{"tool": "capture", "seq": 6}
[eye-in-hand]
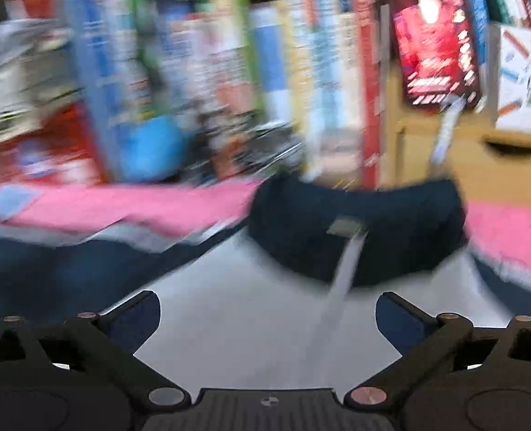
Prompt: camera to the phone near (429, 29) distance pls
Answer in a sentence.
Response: In camera coordinates, the phone near (429, 29) has a depth of 25.0 centimetres.

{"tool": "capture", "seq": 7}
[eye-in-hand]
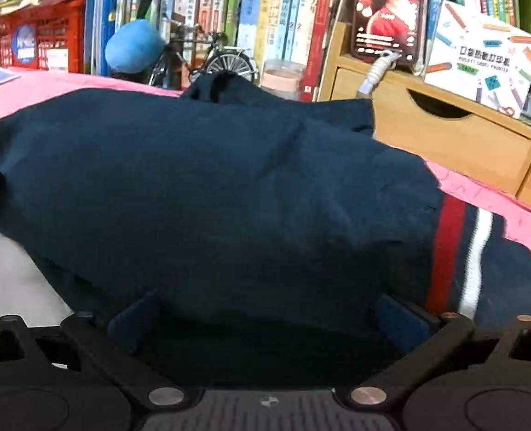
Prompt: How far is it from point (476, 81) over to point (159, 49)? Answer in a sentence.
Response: Between point (476, 81) and point (159, 49), the distance is 38.4 centimetres.

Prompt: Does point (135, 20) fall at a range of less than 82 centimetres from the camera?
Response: yep

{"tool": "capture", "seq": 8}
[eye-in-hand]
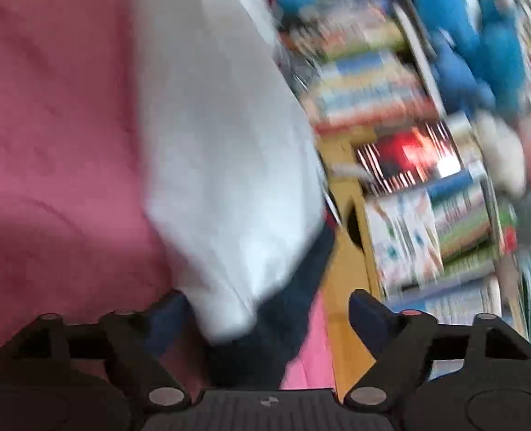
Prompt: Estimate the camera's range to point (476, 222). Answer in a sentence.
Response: The z-distance from the camera to point (476, 222) is 47.5 centimetres.

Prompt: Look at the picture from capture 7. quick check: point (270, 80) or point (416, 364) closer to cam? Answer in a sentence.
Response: Depth-wise, of point (270, 80) and point (416, 364), the nearer is point (416, 364).

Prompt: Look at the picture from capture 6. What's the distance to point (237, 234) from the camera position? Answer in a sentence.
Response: Looking through the camera, point (237, 234) is about 29.4 centimetres away.

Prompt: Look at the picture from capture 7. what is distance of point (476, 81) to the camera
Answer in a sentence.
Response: The z-distance from the camera to point (476, 81) is 28.6 centimetres.

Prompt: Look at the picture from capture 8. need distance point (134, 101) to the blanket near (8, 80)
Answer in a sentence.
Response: The blanket near (8, 80) lies at a distance from point (134, 101) of about 8.1 centimetres.

